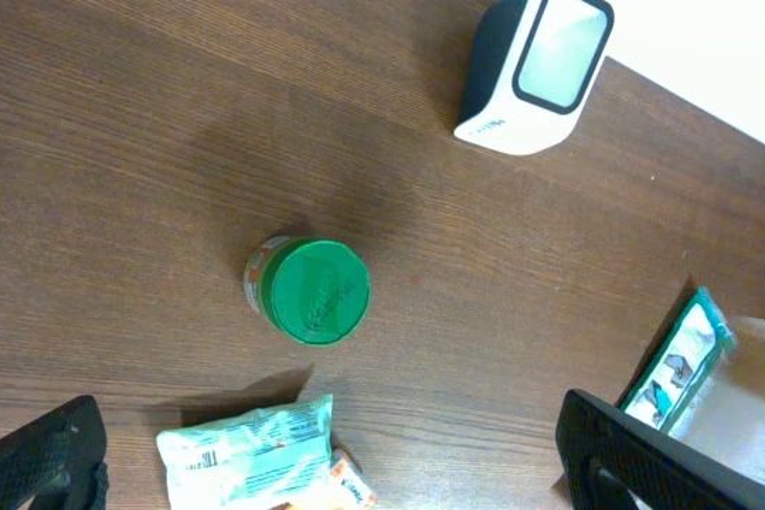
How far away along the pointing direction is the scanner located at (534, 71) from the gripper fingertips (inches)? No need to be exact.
12 inches
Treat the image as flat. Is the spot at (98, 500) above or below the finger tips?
below
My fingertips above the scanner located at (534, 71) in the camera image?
no
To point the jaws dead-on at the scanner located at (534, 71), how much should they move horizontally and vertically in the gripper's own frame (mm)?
right by 153 millimetres, up by 45 millimetres
